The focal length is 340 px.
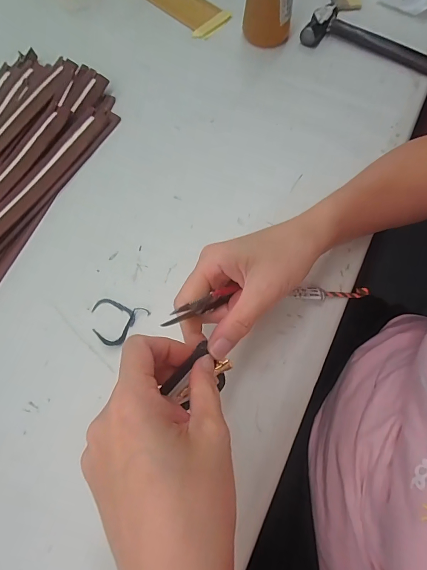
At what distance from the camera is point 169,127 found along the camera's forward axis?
0.416 metres

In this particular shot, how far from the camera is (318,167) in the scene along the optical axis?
15.18 inches

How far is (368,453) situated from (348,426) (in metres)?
0.034

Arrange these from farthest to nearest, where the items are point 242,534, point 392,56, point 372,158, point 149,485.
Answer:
point 392,56, point 372,158, point 242,534, point 149,485

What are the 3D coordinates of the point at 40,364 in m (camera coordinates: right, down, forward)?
(-0.160, 0.072, 0.318)

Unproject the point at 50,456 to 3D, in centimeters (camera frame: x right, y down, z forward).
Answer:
(-13.6, 14.2, 29.3)

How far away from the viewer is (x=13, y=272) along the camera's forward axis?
1.156 ft

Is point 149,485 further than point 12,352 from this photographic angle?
No

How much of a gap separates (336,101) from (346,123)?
0.122 ft

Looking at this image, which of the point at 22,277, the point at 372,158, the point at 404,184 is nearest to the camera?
the point at 404,184

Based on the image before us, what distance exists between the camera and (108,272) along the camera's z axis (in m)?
0.349

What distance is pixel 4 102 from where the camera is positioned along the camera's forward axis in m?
0.412

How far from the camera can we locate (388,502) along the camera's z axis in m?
0.301

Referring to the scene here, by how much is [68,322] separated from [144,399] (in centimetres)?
19.1

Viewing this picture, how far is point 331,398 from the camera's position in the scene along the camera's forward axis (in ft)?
1.340

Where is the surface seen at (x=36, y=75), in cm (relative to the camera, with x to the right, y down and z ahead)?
(-22.7, -26.9, 41.9)

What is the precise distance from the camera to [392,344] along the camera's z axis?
41.1cm

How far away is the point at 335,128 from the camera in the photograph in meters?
0.409

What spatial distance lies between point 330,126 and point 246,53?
0.553 ft

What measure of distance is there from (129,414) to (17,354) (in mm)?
208

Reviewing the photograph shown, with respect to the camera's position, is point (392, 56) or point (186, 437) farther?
point (392, 56)

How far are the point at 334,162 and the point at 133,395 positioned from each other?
0.344m

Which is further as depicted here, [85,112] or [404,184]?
[85,112]
